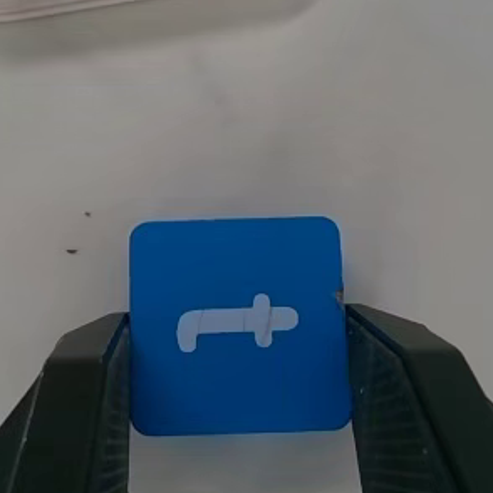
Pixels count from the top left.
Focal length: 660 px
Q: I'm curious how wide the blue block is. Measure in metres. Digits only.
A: 0.030
